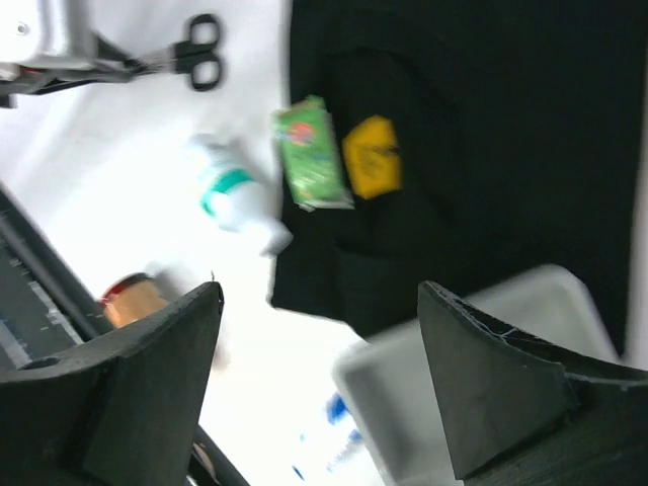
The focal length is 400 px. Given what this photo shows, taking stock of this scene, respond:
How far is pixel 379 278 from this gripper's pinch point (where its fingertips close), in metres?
0.11

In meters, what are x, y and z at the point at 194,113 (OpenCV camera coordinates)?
(-0.108, -0.109, 0.330)

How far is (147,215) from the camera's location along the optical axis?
0.35m

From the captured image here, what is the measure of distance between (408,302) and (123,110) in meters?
0.30

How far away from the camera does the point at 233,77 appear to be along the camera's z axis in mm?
318

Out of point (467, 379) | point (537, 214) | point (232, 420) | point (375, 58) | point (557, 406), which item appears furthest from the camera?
point (232, 420)

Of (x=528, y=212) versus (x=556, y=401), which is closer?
(x=556, y=401)

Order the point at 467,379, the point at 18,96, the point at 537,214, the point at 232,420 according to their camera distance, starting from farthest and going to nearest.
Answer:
the point at 18,96, the point at 232,420, the point at 537,214, the point at 467,379

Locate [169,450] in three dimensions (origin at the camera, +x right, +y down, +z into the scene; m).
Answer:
(-0.038, 0.051, 0.097)

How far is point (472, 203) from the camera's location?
0.764 ft

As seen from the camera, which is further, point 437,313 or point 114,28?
point 114,28

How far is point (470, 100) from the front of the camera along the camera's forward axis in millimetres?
240

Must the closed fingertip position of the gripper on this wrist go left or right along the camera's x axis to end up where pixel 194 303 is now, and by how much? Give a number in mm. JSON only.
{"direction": "left", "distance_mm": 37}

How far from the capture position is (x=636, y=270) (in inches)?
9.21

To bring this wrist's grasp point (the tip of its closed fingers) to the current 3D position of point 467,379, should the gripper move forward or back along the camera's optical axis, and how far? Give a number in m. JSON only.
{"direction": "back", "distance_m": 0.051}

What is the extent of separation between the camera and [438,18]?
0.24m

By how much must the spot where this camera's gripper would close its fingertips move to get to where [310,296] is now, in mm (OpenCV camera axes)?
(-8, 21, 142)

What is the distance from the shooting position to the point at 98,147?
0.36 m

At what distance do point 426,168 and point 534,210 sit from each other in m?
0.07

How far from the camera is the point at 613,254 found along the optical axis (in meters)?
0.22

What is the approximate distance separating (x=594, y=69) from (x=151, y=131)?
0.33 meters

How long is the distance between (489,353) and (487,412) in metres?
0.01

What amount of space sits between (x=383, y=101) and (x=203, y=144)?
132 mm

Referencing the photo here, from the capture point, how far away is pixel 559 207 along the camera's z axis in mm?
226

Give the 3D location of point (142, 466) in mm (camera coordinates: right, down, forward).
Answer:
(-38, 47, 83)

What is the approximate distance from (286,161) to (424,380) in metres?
0.18

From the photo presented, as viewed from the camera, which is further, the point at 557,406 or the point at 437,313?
the point at 437,313
